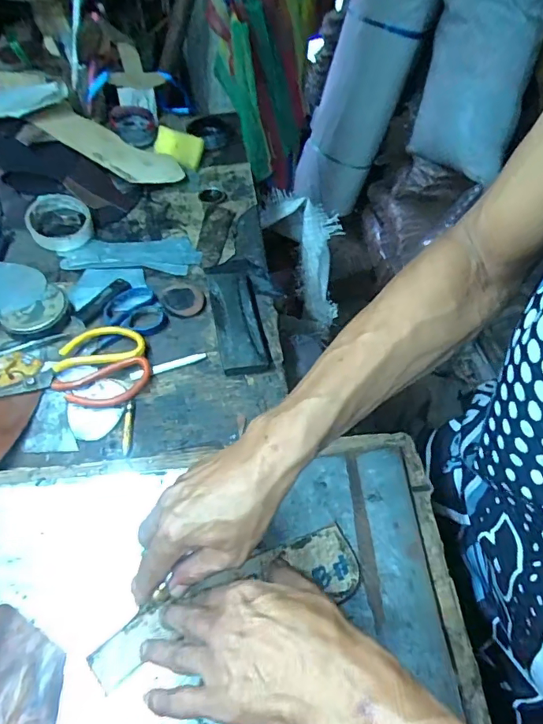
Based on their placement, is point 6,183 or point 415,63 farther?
point 415,63

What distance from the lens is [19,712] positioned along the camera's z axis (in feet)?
1.13

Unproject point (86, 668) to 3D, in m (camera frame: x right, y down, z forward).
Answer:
(-0.136, 0.225, 0.358)

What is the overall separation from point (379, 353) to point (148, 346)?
31.2 centimetres

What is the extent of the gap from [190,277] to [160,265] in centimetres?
6.9

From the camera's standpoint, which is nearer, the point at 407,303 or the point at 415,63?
the point at 407,303

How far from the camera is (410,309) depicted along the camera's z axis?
341 millimetres

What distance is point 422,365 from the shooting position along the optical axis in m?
0.36

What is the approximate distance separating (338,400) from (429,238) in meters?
1.45

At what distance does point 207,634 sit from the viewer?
306 mm

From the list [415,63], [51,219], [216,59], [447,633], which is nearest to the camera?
[447,633]

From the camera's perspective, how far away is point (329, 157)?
187.7 cm

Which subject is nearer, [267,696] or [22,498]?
[267,696]

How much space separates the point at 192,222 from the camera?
719 mm

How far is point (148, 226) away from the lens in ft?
2.33

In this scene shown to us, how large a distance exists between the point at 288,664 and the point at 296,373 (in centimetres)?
86.2

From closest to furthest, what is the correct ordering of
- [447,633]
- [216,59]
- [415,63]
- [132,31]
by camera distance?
1. [447,633]
2. [216,59]
3. [132,31]
4. [415,63]

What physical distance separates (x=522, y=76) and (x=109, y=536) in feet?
5.79

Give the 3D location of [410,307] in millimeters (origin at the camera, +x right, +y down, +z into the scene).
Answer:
(102, -40, 341)

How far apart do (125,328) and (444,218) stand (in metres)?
1.36

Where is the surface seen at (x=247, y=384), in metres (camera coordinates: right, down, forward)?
(-0.027, 0.024, 0.534)

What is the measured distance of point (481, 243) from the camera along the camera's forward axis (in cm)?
32.5

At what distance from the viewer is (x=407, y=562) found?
39.3 centimetres
